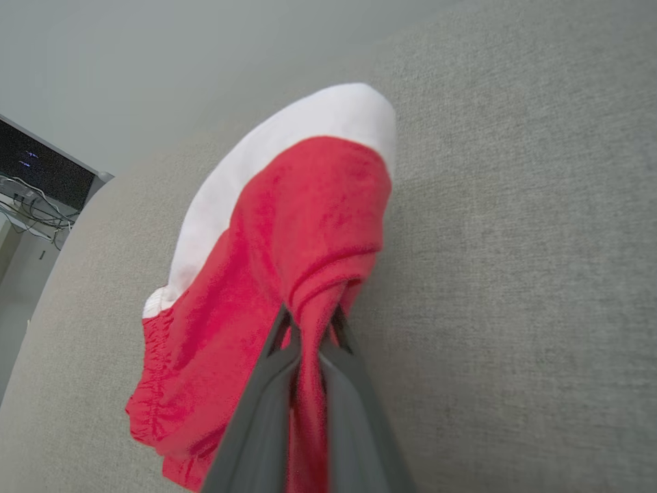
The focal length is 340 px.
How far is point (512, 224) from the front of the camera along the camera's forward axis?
0.470ft

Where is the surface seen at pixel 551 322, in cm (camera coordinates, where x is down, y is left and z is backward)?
(2.7, -7.8, -12.0)

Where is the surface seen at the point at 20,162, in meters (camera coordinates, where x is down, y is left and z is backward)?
(-0.350, 1.266, -1.299)

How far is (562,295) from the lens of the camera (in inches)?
4.83

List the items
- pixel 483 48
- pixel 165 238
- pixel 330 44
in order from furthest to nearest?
pixel 330 44 → pixel 165 238 → pixel 483 48

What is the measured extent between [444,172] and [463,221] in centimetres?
3.1

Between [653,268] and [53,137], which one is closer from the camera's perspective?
[653,268]

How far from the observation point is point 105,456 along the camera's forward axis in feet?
0.70

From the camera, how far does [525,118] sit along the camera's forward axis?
0.17 meters

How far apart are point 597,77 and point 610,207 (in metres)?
0.07

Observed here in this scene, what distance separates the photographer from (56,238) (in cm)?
144.1

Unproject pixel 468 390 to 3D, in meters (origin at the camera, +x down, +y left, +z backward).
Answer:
(0.053, -0.051, -0.123)

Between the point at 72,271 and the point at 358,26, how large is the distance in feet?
1.71

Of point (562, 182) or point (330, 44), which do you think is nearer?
point (562, 182)

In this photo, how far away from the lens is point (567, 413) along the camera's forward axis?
0.349 feet

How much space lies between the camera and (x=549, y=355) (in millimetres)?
116

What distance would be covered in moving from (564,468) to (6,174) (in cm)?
179.6

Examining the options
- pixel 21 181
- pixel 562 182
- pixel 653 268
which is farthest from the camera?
pixel 21 181

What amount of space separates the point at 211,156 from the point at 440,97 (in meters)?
0.22

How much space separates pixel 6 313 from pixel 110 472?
1990 millimetres

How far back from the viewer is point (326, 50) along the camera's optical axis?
0.56m

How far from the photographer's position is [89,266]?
1.196 ft

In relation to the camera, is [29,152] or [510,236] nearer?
[510,236]
